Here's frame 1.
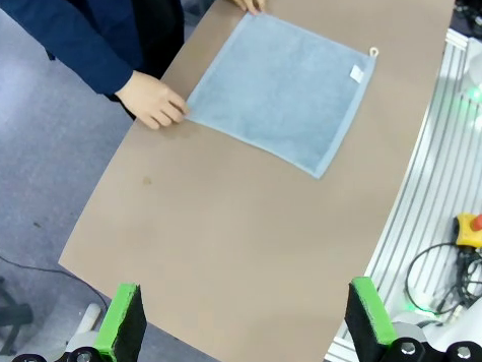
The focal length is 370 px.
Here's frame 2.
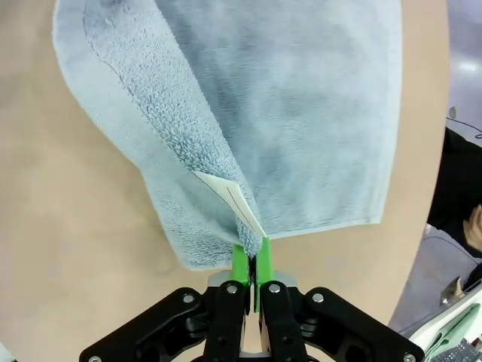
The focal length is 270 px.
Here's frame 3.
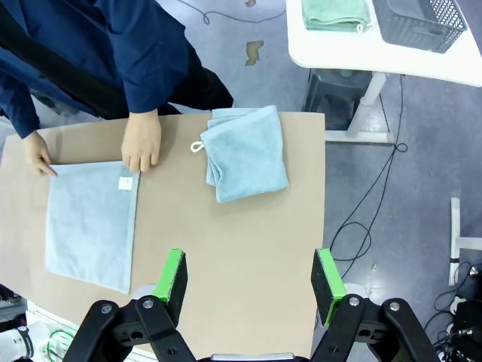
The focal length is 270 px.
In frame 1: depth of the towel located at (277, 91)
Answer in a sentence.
The depth at the towel located at (277, 91) is 2.7 ft.
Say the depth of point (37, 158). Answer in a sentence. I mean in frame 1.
Judging by eye, point (37, 158) is 5.8 ft from the camera.
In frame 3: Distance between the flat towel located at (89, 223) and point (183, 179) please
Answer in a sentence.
As the crow flies, the flat towel located at (89, 223) to point (183, 179) is 1.0 ft.
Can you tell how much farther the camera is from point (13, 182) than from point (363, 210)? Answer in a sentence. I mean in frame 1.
From the camera, point (13, 182) is more distant than point (363, 210) by 3.3 ft.
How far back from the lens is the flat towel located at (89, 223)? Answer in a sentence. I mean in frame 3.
Measured from the camera, the flat towel located at (89, 223) is 2.2 ft away.
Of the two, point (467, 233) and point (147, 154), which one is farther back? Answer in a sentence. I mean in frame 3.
Of point (467, 233) and point (147, 154), the more remote from the camera is point (467, 233).
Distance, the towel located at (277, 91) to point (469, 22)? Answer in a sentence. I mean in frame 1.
A string stretched from the towel located at (277, 91) to point (469, 22) would measure 6.1 ft.
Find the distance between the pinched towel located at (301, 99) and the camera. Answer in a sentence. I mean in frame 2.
The distance between the lens and the pinched towel located at (301, 99) is 0.6 ft.
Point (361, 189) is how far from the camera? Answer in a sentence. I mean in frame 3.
The z-distance from the camera to point (361, 189) is 4.5 ft.
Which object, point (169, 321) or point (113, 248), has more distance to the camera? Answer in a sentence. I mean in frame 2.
Of the two, point (169, 321) and point (113, 248), the farther is point (113, 248).
